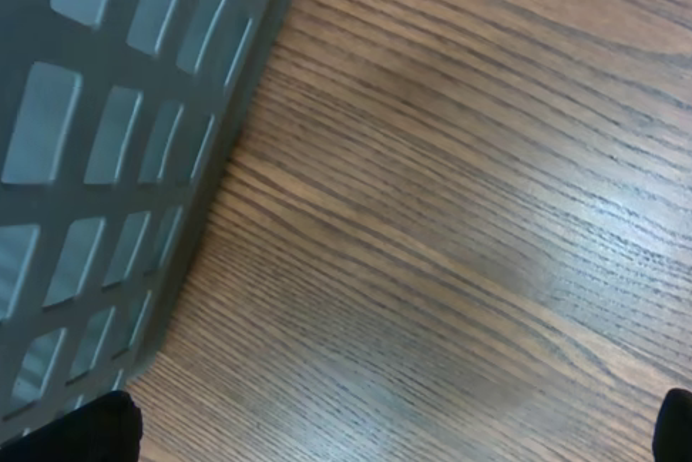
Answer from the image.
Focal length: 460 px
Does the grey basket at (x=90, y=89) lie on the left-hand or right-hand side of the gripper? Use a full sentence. To bring the tool in line with the grey basket at (x=90, y=89), nudge it left.
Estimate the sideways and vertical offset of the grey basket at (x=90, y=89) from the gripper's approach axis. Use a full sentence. The sideways and vertical offset from the gripper's axis to the grey basket at (x=90, y=89) is 7.8 cm left and 5.8 cm up.
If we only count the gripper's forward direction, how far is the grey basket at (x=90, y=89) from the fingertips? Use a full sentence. The fingertips would come level with the grey basket at (x=90, y=89) after a forward move of 5.9 cm.
